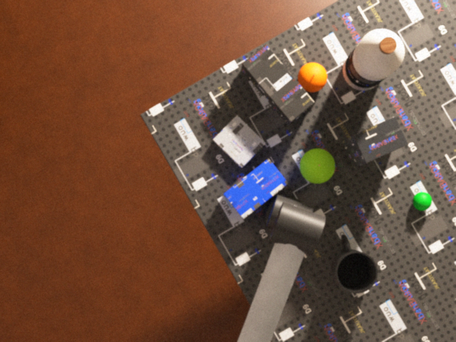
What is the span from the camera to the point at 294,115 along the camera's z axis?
1.852 metres

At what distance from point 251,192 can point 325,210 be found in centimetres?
17.9

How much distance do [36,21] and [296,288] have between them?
137.5 cm

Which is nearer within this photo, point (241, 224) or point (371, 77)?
point (371, 77)

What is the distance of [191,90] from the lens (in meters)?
1.942

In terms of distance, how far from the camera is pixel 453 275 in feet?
6.323

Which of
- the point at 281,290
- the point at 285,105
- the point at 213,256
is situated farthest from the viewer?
the point at 213,256

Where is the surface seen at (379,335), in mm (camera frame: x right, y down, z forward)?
(323, 350, 1923)

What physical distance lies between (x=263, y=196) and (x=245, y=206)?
43 mm

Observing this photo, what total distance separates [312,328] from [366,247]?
208 mm

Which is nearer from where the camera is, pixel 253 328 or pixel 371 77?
pixel 253 328

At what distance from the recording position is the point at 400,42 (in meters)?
1.702

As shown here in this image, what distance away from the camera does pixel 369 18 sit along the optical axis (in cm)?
194.8

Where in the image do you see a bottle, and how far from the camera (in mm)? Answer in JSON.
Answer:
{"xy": [373, 59], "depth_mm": 1680}

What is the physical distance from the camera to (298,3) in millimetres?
2829

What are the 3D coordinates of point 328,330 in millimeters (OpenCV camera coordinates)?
(213, 341, 1923)

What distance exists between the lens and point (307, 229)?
57.70 inches

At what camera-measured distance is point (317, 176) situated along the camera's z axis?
6.145 ft
